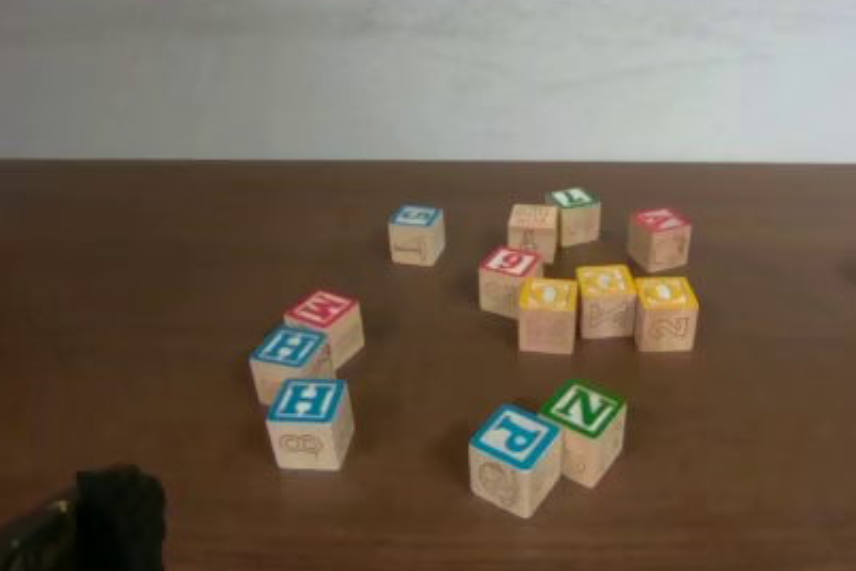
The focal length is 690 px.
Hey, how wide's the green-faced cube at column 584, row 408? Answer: Roughly 0.040 m
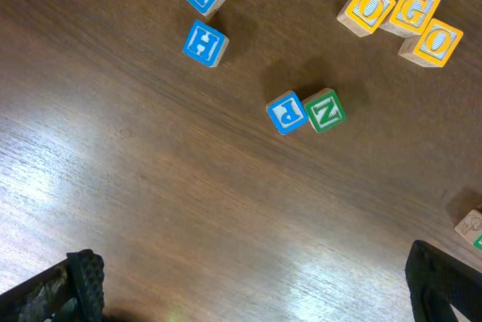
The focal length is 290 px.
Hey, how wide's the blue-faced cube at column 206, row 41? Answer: Roughly 0.034 m
